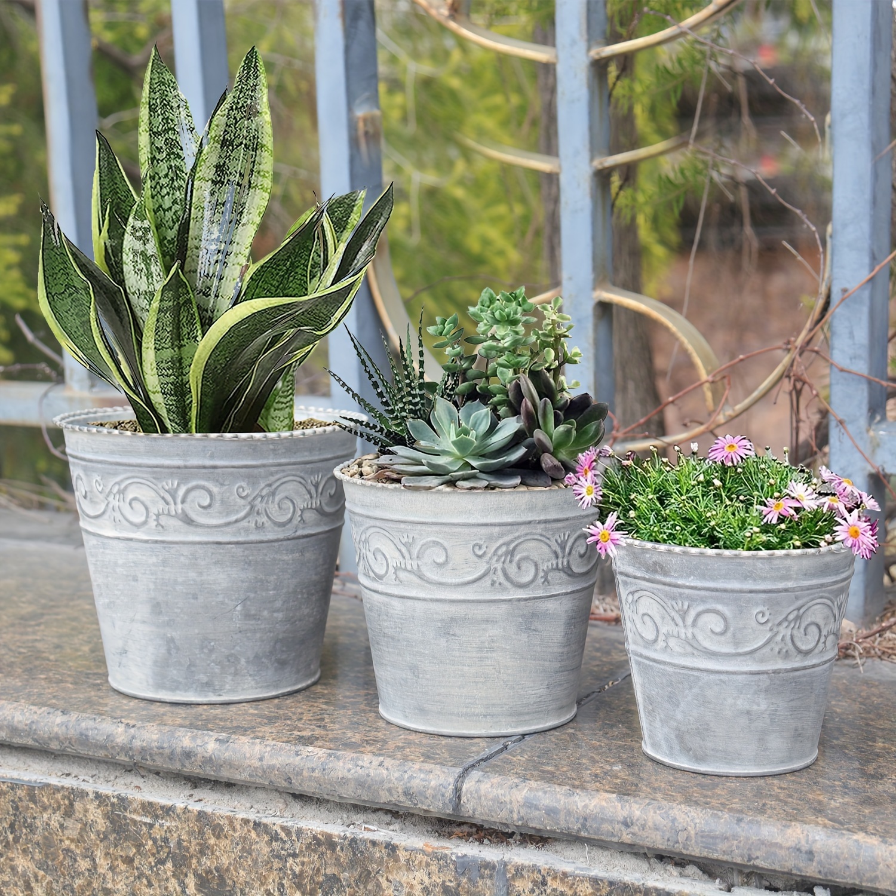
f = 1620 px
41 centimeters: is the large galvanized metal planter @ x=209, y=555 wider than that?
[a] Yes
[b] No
[b] No
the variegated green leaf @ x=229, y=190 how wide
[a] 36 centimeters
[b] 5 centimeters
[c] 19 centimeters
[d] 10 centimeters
[b] 5 centimeters
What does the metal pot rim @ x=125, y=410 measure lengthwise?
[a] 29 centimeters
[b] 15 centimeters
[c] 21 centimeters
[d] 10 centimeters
[c] 21 centimeters
